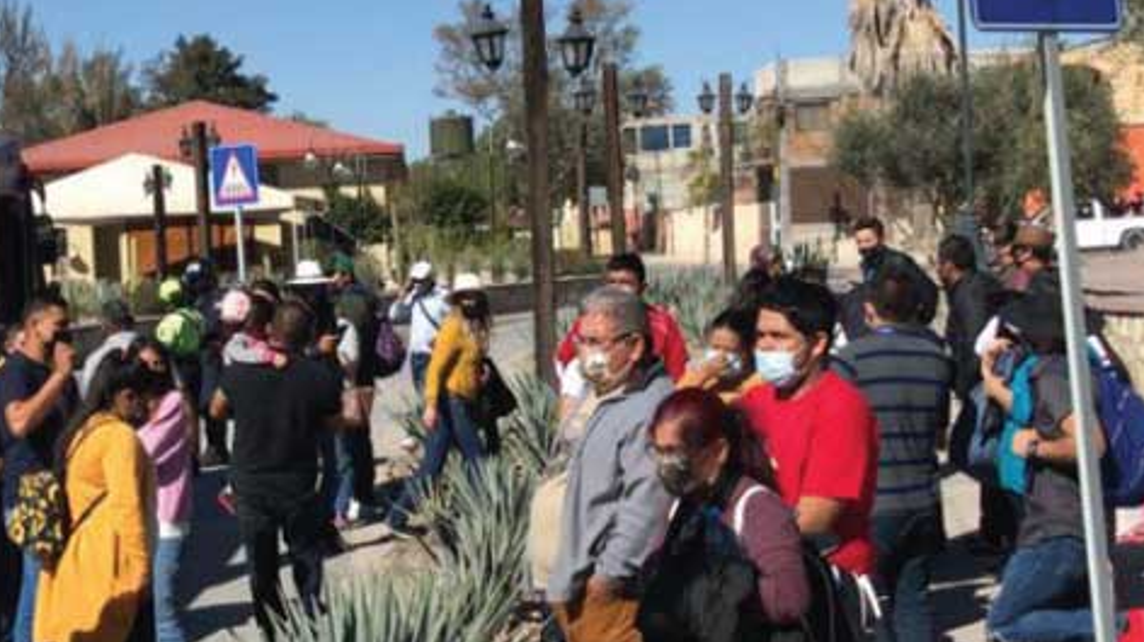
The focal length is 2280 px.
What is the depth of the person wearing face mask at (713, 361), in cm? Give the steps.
Edges: (749, 310), (707, 391)
Physical size ≈ 33.1 cm
Apparent size = √((749 - 707)² + (391 - 310)²) = 91 px
Distance = focal length × physical size / apparent size = 2280 × 33.1 / 91 = 829.3 cm
